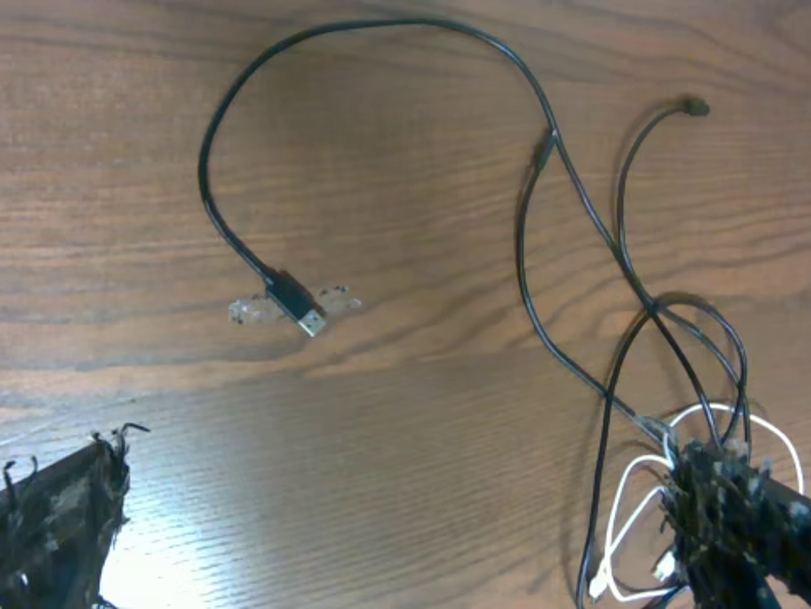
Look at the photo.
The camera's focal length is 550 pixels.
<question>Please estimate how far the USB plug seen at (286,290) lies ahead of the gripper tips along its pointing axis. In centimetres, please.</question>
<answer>around 23.3cm</answer>
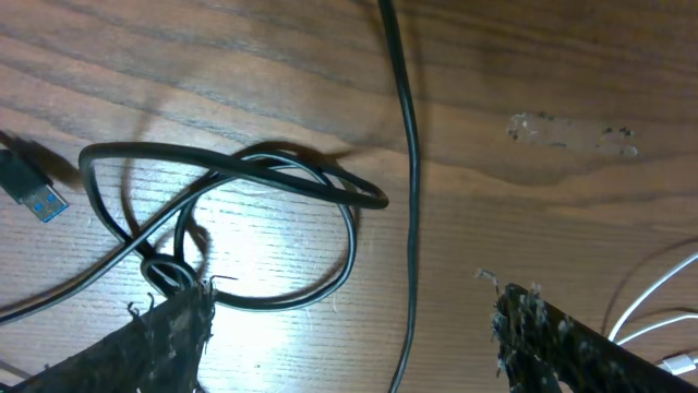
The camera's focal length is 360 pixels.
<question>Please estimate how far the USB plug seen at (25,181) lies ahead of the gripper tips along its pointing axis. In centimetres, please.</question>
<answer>around 6.8cm</answer>
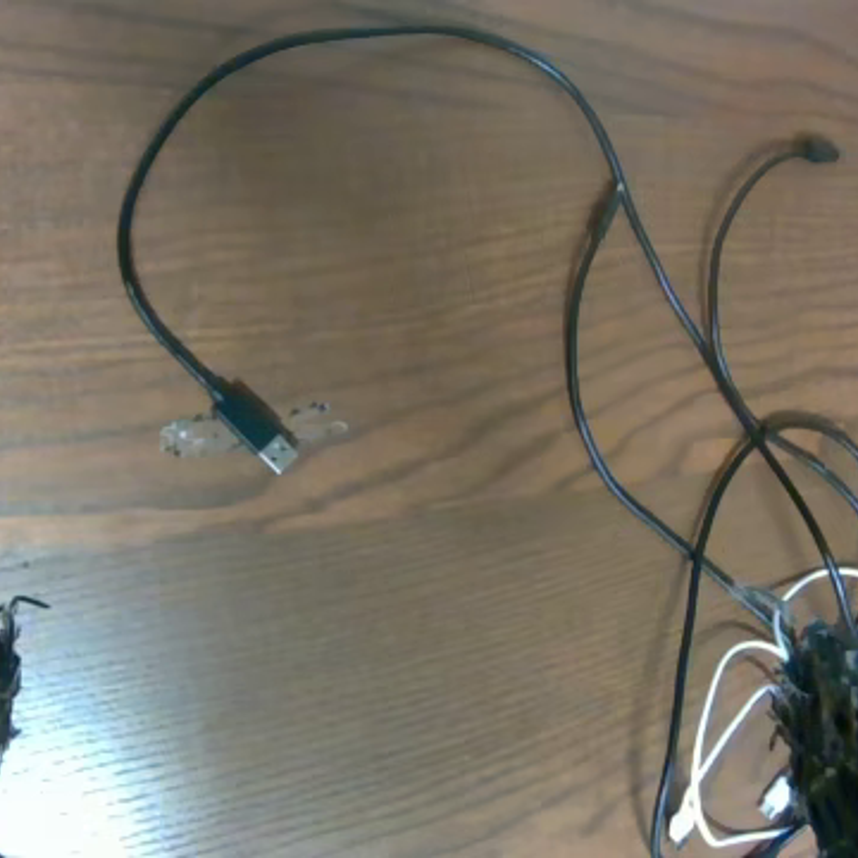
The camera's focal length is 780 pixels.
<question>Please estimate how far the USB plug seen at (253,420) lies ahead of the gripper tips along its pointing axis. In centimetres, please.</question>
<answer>around 23.1cm</answer>
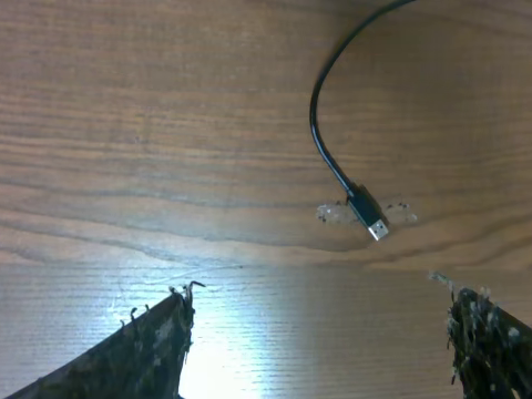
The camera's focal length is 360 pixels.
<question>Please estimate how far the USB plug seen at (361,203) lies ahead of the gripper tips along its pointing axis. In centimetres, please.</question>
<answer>around 18.0cm</answer>
